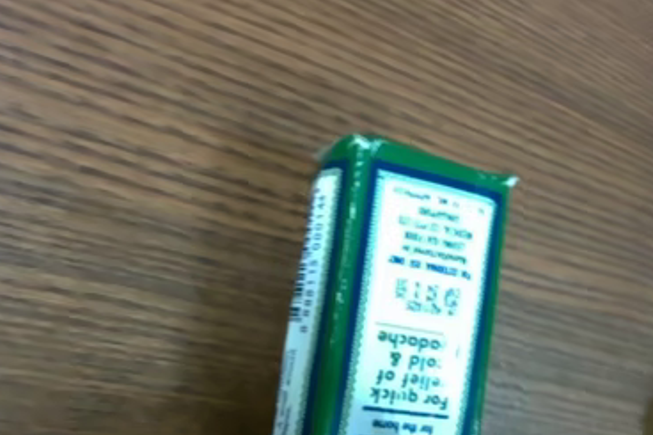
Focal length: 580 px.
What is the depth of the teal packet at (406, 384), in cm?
9.7
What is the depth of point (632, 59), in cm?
16.5
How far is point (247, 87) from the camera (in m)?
0.113
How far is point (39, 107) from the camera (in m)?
0.096
